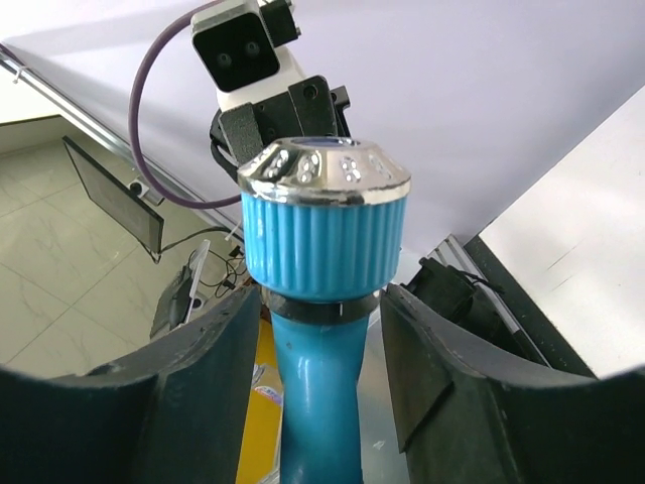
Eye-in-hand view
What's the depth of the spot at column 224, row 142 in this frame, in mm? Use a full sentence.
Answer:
From the lens, the spot at column 224, row 142 is about 295 millimeters away.
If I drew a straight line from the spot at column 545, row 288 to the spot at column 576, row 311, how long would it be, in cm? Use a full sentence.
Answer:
In the real scene, the spot at column 545, row 288 and the spot at column 576, row 311 are separated by 6.6 centimeters, point to point.
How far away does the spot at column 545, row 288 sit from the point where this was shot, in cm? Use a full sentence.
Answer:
Relative to the camera, the spot at column 545, row 288 sits at a depth of 54.0 centimeters.
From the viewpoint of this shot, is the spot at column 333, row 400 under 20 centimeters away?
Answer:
Yes
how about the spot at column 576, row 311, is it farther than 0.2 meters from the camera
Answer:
Yes
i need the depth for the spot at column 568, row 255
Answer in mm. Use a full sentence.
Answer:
Relative to the camera, the spot at column 568, row 255 sits at a depth of 542 millimeters.
